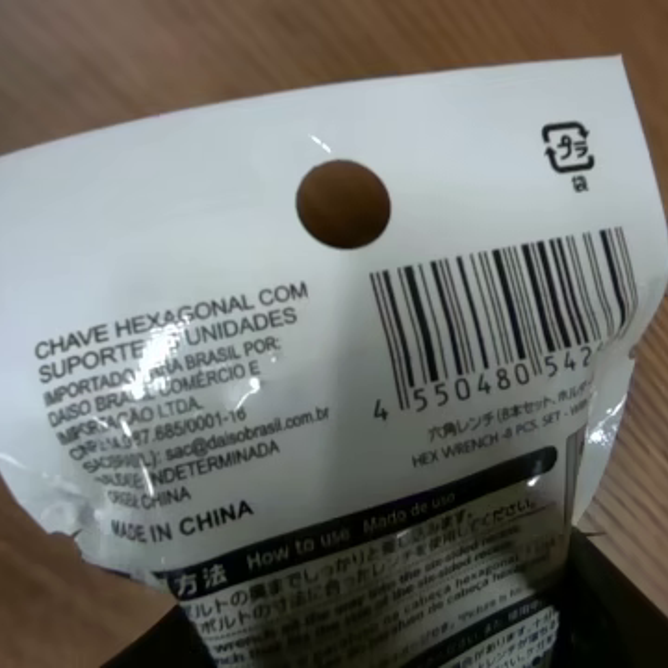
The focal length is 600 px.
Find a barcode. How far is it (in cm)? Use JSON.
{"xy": [490, 308], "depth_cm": 6.6}
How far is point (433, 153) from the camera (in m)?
0.067
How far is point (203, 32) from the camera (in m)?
0.083
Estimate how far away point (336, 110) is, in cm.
6.5
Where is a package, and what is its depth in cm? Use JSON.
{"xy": [301, 418], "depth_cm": 6.0}
